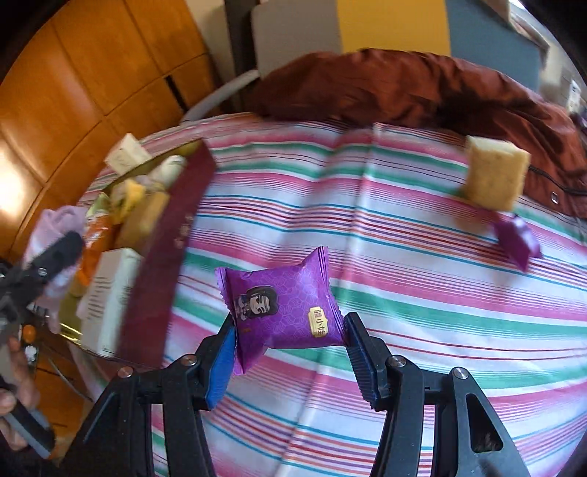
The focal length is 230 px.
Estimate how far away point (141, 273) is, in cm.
14.6
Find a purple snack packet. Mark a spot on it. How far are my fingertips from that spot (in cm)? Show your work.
Where the fingertips would meet: pixel (294, 319), depth ~ 12.9 cm
Purple snack packet: pixel (280, 307), depth ~ 9.8 cm
Ahead = object depth - fingertip depth = 9.8 - 12.9 = -3.1 cm
Right of the fingertips ~ -0.7 cm
Down from the fingertips ~ -1.5 cm
Total distance = sqrt(ahead**2 + right**2 + down**2) = sqrt((-3.1)**2 + (-0.7)**2 + (-1.5)**2) = 3.5 cm
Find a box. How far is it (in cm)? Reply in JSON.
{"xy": [102, 307], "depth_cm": 12.7}
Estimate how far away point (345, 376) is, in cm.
12.2
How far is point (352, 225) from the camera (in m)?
0.177
